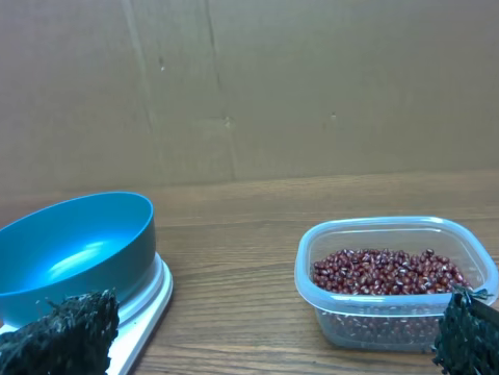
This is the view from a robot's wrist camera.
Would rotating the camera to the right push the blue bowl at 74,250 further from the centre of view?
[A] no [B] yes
[B] yes
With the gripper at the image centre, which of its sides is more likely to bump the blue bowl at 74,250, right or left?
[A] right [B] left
[B] left
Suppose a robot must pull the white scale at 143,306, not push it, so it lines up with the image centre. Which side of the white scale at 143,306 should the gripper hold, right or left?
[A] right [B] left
[A] right
